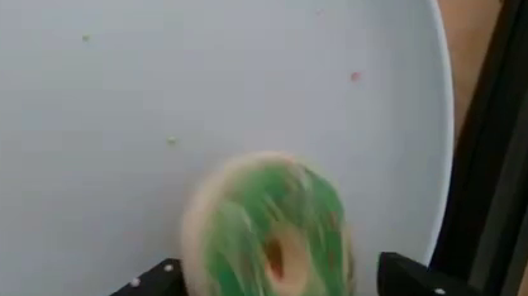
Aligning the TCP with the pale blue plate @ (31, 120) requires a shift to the left.
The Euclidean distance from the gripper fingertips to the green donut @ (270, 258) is 1.9 cm.
